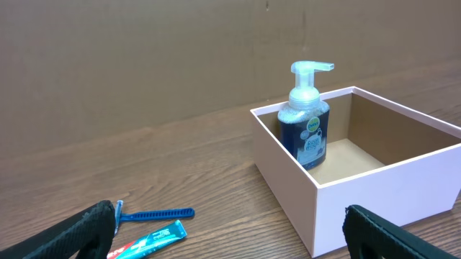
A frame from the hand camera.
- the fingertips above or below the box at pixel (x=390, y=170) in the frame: Below
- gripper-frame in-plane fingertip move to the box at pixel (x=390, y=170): Right: 6 inches, down: 2 inches
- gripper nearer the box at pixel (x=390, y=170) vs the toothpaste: The box
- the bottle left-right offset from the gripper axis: Right: 4 inches
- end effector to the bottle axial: 9 inches
